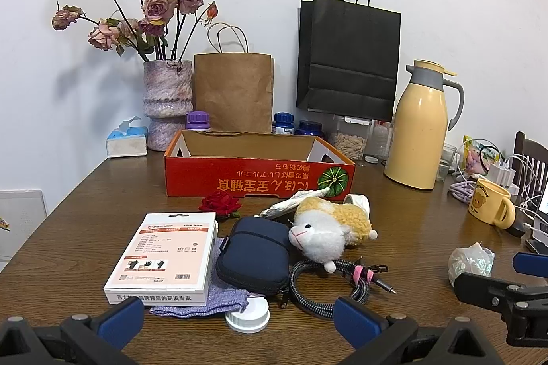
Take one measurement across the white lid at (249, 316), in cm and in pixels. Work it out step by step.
Physical size ~ 3.8 cm
Edges: (233, 329), (268, 303)
Apparent size = sqrt((268 - 233)**2 + (329 - 303)**2) = 44 px
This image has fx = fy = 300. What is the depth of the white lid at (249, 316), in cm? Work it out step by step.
Depth = focal length * physical size / apparent size = 300 * 3.8 / 44 = 25.9 cm
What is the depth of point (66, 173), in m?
0.853
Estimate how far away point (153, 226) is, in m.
0.347
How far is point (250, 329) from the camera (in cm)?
24.7
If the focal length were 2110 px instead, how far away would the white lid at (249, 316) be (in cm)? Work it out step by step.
Depth = focal length * physical size / apparent size = 2110 * 3.8 / 44 = 182.2 cm
